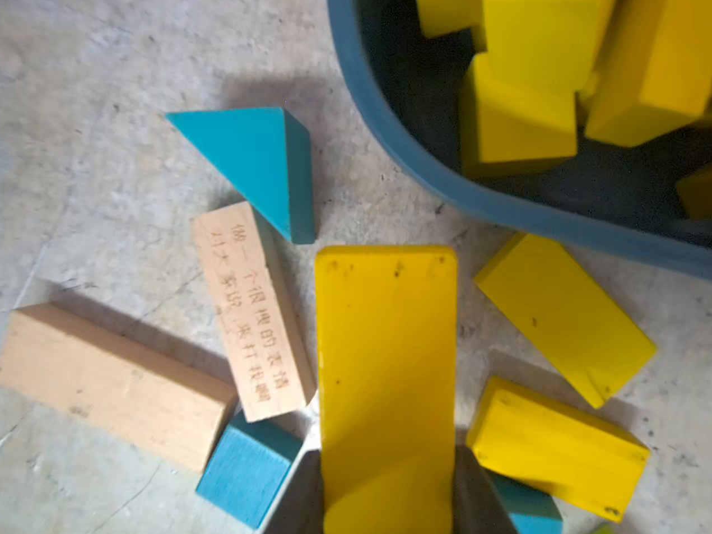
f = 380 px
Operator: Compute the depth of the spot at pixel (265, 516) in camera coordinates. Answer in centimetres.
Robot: I'd say 14.8 centimetres.
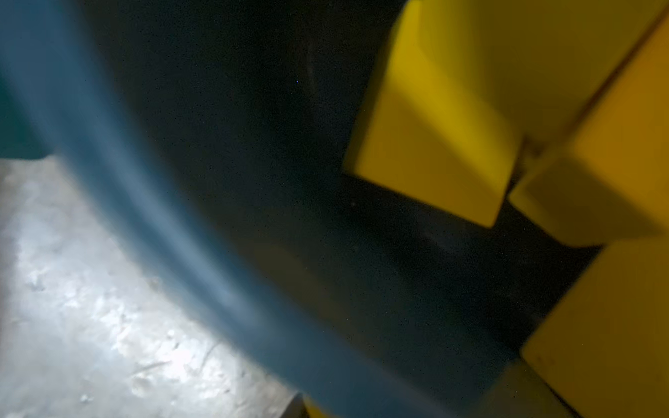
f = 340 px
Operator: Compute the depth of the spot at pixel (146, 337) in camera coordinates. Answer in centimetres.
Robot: I'd say 9.6 centimetres.
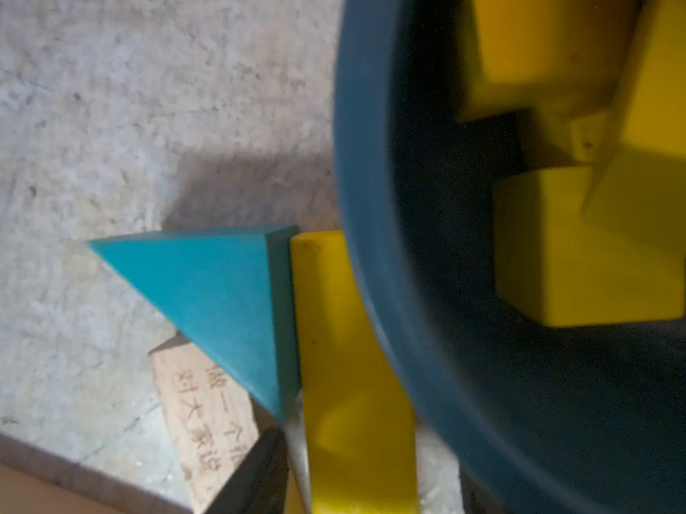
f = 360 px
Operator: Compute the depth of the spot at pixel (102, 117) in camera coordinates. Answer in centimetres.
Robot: I'd say 10.9 centimetres.
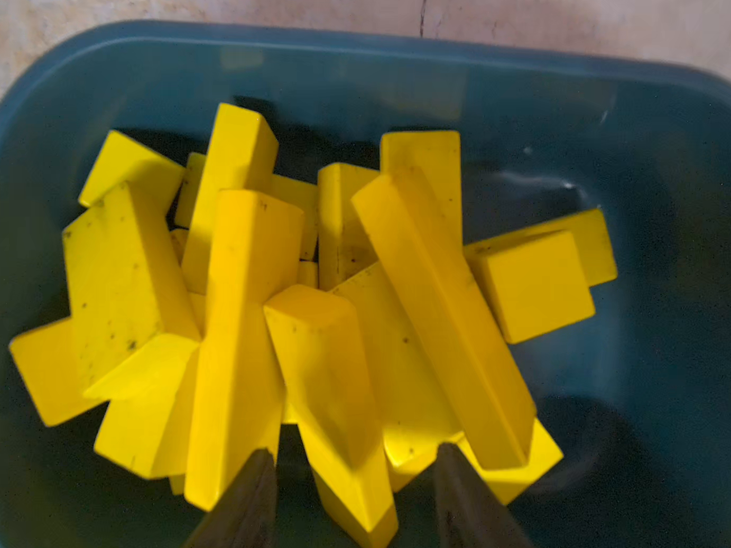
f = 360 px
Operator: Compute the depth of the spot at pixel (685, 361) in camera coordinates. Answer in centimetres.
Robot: I'd say 13.9 centimetres.
